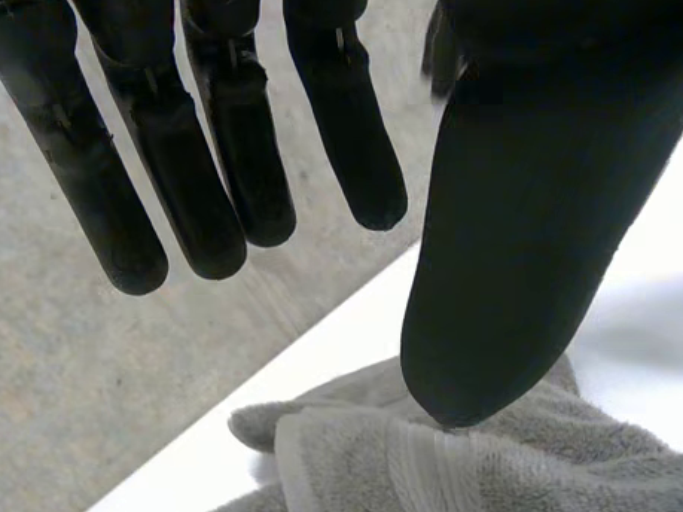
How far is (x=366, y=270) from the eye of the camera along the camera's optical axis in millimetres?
815

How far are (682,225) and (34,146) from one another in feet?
2.195

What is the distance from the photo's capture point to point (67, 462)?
0.655 m

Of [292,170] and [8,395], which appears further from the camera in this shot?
[292,170]

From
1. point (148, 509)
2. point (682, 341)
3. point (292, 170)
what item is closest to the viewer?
point (682, 341)

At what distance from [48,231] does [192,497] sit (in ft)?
1.118

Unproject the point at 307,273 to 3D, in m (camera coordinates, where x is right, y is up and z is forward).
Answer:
(-0.046, -0.024, 0.780)

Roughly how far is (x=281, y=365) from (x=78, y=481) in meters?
0.278

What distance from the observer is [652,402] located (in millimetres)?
373

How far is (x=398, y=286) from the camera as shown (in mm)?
743

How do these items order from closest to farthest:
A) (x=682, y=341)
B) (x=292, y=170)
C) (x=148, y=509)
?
(x=682, y=341) → (x=148, y=509) → (x=292, y=170)

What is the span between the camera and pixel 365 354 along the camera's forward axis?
62.4 centimetres

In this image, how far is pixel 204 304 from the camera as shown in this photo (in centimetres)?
72.3

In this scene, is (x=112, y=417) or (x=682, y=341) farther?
(x=112, y=417)

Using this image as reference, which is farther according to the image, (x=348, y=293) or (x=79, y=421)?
(x=348, y=293)

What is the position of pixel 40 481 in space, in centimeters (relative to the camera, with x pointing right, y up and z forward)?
(-35.0, -26.2, 64.2)

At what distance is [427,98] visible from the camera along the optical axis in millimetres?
858

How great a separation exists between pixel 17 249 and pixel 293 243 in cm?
33.0

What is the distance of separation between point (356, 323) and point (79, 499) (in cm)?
39.2

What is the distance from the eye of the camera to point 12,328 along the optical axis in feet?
2.080

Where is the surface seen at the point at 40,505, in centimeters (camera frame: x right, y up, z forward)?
(-35.1, -29.1, 64.1)

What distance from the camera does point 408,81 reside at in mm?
845

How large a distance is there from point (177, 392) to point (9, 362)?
19.3 centimetres
